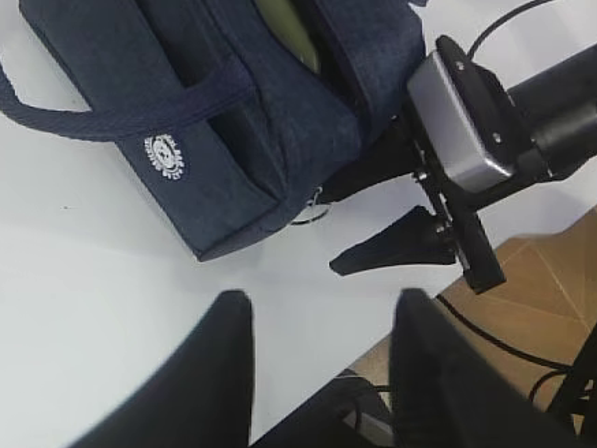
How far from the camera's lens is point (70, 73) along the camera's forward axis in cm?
40.4

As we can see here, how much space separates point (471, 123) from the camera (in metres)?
0.313

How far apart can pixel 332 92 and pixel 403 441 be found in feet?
0.777

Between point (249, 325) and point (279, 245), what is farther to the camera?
point (279, 245)

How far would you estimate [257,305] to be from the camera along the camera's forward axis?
0.446 meters

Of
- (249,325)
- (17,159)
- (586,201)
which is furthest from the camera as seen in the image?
(586,201)

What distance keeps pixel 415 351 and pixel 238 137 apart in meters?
0.235

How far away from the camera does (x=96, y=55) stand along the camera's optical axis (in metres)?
0.360

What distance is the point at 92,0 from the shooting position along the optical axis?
335 millimetres

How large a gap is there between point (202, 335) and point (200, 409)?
19 mm

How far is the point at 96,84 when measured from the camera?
37.8 centimetres

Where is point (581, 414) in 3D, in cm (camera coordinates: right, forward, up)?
(21.3, 52.2, -14.3)

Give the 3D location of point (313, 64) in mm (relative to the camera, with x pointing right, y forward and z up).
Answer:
(8, 332, 80)

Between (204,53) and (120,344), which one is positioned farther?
(120,344)

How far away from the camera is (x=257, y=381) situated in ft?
1.432

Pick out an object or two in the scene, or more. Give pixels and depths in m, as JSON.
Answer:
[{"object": "bag", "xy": [190, 62], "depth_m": 0.308}]

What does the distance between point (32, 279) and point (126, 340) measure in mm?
65

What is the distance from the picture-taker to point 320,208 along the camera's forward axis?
0.476m
